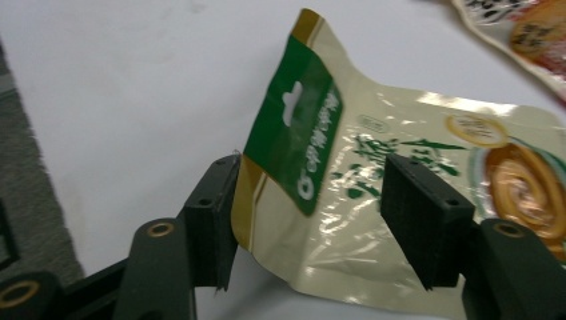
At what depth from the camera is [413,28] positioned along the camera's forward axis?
21.3 centimetres

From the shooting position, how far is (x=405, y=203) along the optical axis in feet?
0.28

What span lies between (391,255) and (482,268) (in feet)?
0.22

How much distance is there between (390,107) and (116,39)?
18.1 centimetres

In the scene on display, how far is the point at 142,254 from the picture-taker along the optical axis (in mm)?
58

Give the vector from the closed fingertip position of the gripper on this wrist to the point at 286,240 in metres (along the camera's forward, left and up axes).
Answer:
(0.005, 0.008, -0.025)

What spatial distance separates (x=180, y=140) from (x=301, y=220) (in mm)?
76

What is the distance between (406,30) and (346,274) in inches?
7.14

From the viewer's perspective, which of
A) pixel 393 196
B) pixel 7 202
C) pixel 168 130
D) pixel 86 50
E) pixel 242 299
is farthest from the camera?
pixel 7 202

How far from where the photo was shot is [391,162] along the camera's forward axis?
94 millimetres

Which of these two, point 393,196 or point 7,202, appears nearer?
point 393,196

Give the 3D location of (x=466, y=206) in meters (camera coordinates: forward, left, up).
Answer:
(0.069, -0.044, -0.011)

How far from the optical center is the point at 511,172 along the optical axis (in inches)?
5.36

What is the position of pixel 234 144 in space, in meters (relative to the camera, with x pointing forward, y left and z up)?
(0.153, 0.026, 0.008)

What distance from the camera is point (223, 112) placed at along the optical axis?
0.536ft

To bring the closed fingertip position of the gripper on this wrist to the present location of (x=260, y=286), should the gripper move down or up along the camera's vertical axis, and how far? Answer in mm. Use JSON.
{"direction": "down", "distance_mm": 44}

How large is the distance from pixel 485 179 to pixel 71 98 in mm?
222

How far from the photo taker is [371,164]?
0.15 m

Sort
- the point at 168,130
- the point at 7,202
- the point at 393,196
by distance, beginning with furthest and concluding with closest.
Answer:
the point at 7,202
the point at 168,130
the point at 393,196

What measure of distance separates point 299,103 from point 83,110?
122mm

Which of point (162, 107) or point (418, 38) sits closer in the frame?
point (162, 107)

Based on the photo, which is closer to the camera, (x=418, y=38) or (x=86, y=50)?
(x=86, y=50)

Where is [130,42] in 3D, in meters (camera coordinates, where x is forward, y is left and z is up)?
(0.189, 0.101, 0.078)

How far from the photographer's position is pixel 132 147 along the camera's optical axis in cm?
14.9

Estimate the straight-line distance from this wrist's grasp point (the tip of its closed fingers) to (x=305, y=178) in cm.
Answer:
1.6

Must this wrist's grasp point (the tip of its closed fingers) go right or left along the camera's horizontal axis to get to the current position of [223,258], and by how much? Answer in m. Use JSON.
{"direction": "left", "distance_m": 0.025}

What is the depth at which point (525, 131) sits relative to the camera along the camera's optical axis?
0.16 meters
